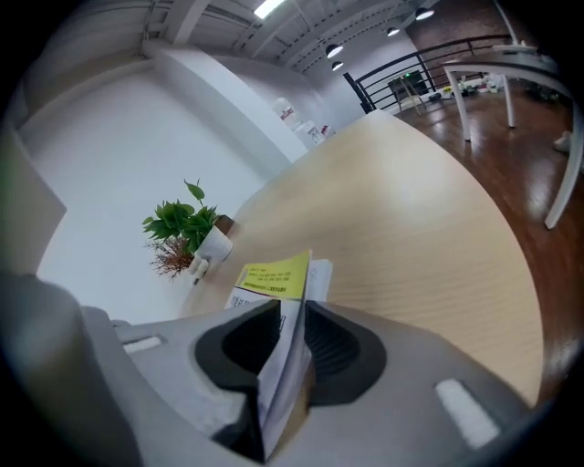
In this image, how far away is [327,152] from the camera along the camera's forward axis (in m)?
0.38

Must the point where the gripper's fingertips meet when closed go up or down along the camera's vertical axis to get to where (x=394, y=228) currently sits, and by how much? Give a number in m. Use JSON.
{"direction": "up", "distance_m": 0.056}

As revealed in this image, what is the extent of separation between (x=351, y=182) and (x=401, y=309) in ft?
0.61

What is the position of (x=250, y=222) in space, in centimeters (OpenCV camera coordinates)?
(-16.3, -3.7, 49.7)

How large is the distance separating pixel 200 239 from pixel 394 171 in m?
0.51

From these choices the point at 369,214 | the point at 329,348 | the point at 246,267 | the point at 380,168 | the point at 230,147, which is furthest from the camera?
the point at 230,147

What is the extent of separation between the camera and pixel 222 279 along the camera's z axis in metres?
0.35

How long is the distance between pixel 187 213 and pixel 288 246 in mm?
375

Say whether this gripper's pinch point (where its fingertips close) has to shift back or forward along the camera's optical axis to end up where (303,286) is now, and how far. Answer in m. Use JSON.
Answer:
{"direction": "forward", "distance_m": 0.029}

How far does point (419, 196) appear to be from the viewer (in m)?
0.11

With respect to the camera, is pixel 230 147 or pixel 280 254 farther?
pixel 230 147

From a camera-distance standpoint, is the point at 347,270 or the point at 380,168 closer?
the point at 347,270

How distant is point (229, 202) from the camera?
965 mm

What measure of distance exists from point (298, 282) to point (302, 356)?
0.07m

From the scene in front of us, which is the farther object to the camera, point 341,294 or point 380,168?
point 380,168

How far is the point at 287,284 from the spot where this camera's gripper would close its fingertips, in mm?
39

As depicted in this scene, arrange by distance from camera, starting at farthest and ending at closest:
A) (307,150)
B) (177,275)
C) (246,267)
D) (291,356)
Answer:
(307,150), (177,275), (246,267), (291,356)

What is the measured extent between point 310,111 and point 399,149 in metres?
4.17

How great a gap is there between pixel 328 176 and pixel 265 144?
1.12 meters

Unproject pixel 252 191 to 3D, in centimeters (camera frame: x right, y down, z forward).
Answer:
(-36.3, -34.7, 113.6)

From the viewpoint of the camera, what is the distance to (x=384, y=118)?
0.905 ft

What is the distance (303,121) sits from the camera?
1.60 metres

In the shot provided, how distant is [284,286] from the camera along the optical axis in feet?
0.48

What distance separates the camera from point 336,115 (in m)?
3.92

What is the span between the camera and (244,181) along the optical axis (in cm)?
109.9

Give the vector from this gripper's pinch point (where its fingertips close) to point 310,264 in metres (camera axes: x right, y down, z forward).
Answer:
(0.025, -0.018, 0.037)

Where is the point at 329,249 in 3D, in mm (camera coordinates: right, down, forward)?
(41, 20, 153)
